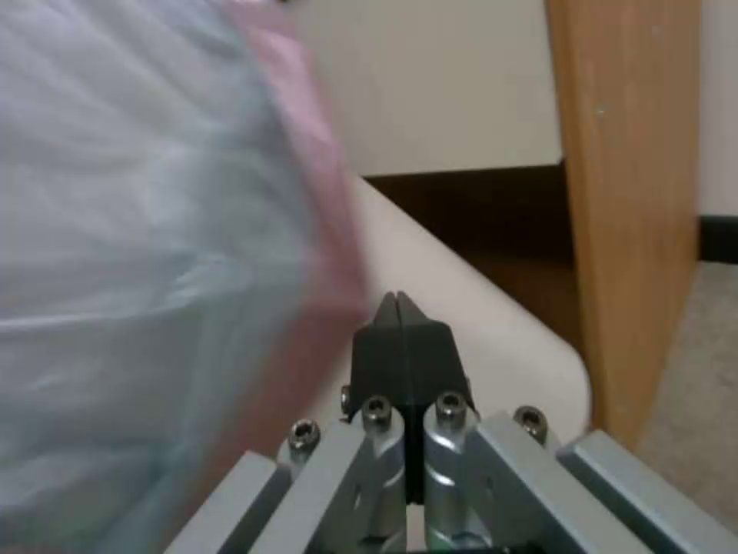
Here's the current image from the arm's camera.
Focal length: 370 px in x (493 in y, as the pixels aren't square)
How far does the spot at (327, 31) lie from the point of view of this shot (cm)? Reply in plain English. It's about 35.7 centimeters away.
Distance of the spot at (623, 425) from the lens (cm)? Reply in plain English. It's roughly 36.1 centimeters from the lens.
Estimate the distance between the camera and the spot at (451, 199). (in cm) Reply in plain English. About 77.9 centimeters.
